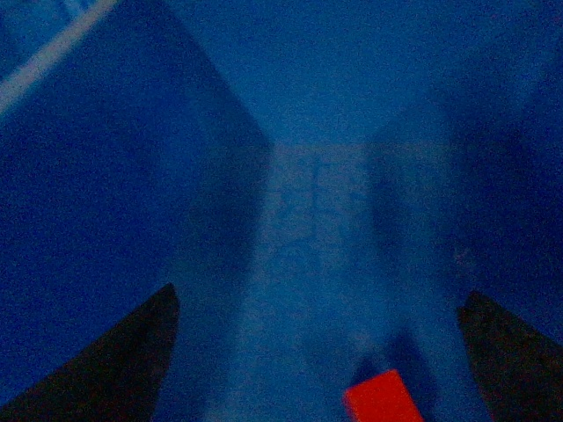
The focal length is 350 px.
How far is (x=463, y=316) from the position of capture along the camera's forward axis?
0.100 meters

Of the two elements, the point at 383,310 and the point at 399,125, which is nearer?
the point at 383,310

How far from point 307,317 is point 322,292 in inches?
0.96

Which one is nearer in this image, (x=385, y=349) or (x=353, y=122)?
(x=385, y=349)

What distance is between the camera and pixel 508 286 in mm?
272

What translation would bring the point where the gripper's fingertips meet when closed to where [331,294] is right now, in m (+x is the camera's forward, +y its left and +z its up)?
(0.179, -0.025, -0.035)

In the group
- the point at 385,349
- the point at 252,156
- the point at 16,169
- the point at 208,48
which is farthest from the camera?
the point at 252,156

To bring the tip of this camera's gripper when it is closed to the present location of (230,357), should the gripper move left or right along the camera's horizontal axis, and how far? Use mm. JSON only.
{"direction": "left", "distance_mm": 50}

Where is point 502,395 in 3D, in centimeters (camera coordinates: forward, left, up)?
(8.4, -5.1, -4.1)

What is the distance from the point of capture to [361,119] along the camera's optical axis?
1.225ft

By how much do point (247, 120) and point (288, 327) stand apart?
0.224 m

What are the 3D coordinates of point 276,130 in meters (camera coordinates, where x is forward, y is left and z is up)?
(0.390, 0.012, 0.099)

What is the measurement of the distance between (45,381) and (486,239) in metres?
0.319

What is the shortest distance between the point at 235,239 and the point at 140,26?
184 millimetres

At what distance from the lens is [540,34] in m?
0.300

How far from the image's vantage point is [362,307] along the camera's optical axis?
10.62 inches

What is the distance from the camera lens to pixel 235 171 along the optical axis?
0.373 meters

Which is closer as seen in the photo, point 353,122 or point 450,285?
point 450,285

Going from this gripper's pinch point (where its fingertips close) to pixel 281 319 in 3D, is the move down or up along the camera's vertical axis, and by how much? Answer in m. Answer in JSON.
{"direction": "down", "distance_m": 0.052}

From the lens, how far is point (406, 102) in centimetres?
35.6

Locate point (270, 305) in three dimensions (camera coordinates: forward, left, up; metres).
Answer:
(0.278, 0.013, -0.066)

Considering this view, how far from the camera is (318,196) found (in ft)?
1.137

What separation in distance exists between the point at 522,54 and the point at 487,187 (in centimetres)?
12.0

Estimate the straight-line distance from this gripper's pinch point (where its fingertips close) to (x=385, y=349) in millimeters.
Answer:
170

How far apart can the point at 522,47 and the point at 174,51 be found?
0.988 ft

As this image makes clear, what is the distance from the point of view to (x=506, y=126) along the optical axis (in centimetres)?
36.5

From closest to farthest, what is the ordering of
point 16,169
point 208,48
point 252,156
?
point 16,169, point 208,48, point 252,156
